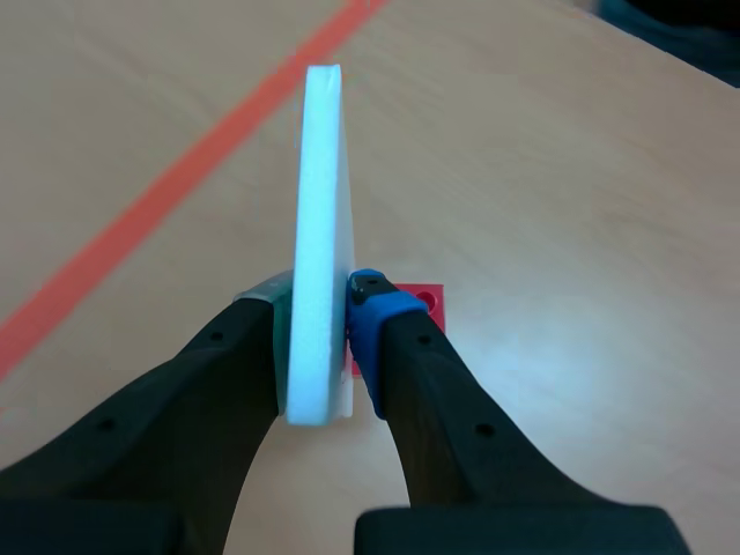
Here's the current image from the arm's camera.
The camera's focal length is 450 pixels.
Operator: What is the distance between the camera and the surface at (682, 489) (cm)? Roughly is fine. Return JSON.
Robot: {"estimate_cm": 22}
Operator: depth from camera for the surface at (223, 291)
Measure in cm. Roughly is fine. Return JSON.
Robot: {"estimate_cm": 23}
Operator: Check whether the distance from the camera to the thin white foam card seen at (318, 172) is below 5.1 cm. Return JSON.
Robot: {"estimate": false}
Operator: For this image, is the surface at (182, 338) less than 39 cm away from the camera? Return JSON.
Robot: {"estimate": true}
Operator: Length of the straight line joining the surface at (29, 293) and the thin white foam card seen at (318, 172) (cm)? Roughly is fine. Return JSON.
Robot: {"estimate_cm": 20}
